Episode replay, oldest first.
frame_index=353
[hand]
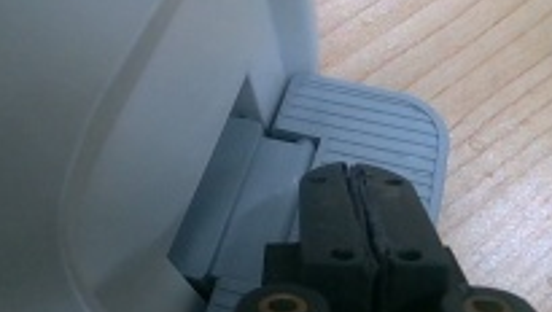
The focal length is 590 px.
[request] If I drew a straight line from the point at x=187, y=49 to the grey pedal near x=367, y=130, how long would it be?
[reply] 5 cm
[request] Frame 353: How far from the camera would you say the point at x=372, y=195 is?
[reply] 9 cm
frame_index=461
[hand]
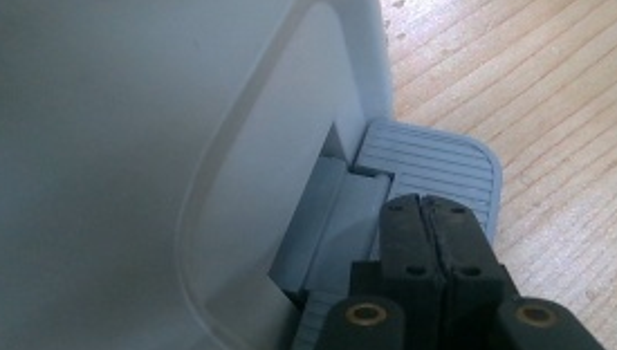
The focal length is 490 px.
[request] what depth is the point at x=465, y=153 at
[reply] 13 cm
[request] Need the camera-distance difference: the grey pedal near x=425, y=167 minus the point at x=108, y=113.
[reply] 6 cm
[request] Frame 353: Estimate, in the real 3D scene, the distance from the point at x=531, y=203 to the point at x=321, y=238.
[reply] 6 cm
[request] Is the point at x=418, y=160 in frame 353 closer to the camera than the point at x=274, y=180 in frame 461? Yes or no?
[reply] No
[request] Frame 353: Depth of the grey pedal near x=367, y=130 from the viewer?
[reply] 12 cm
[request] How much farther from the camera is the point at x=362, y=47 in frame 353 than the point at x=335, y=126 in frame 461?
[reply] 4 cm
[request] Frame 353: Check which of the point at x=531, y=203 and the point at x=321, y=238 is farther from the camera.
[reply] The point at x=531, y=203
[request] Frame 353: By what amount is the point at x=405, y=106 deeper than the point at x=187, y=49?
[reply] 5 cm
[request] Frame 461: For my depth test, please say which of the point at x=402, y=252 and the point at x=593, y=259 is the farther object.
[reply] The point at x=593, y=259
